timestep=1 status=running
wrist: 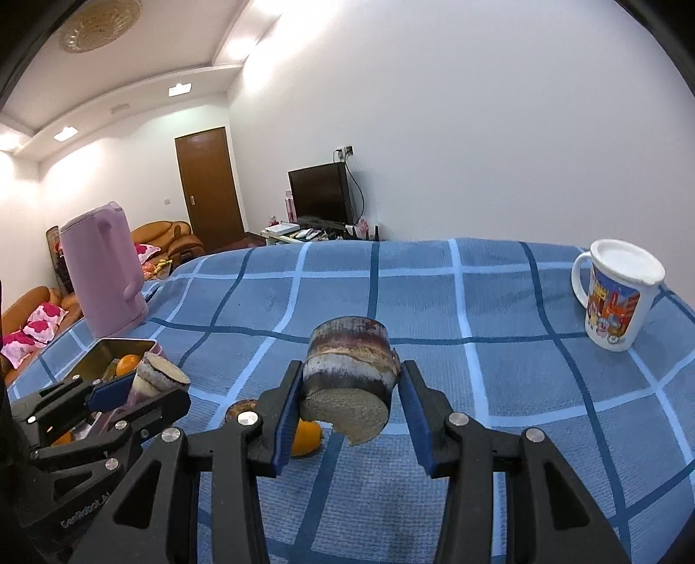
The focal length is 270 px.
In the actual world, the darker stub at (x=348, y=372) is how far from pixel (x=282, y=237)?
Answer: 220.6 centimeters
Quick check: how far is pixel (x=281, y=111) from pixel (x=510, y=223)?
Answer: 233.7 centimeters
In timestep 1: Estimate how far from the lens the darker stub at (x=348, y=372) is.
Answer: 9.6 centimeters
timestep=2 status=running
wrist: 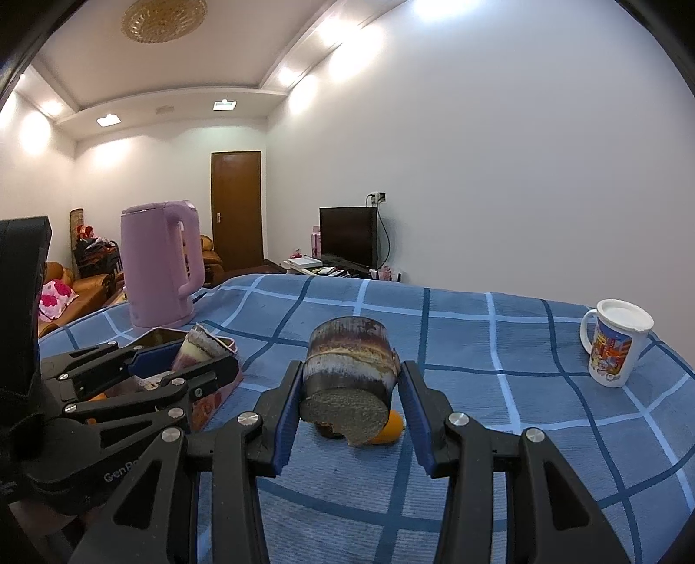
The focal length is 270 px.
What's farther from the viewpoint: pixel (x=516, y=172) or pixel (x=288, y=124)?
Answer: Pixel (x=288, y=124)
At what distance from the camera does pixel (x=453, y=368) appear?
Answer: 31.2 centimeters
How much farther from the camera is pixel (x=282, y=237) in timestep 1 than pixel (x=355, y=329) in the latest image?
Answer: 204.5 centimeters
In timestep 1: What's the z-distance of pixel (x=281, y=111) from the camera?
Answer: 210.8 centimeters
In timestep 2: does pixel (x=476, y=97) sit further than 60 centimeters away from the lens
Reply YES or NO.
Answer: YES
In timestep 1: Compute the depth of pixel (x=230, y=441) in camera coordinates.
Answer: 6.5 centimeters
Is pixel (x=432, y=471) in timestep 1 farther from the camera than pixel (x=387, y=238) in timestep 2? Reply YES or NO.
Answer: NO
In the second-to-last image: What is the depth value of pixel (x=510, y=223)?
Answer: 103.5 centimeters
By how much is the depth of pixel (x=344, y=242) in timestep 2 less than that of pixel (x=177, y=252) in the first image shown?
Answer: 80.8 centimeters
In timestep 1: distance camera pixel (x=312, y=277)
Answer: 35.6 centimeters
